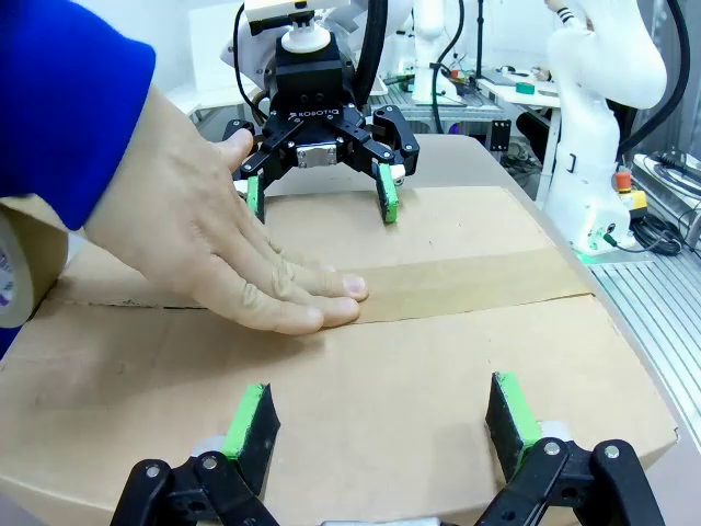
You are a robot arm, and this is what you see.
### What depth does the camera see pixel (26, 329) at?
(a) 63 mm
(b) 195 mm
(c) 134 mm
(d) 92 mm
b

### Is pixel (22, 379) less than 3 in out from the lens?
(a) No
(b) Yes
a

